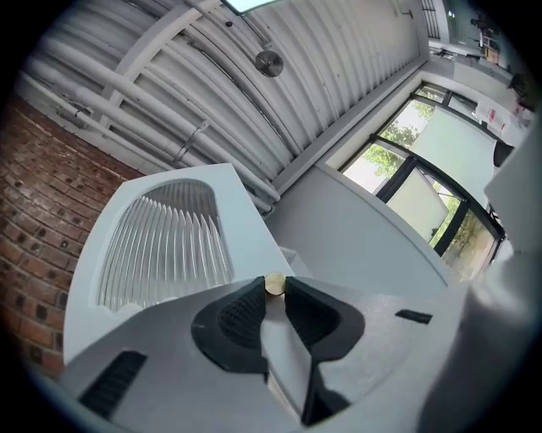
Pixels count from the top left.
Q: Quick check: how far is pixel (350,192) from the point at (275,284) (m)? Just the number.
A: 1.34
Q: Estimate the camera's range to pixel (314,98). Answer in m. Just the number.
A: 1.13
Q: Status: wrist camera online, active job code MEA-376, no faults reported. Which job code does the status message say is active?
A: MEA-376
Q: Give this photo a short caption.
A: Tilted gripper view of a brick-walled room
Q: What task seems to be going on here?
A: The gripper seems to be near a white slatted object, but the exact task isn't clear.
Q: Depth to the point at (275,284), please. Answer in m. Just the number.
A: 0.10
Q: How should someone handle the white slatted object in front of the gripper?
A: Grip it gently by its solid outer frame rather than by the thin slats.
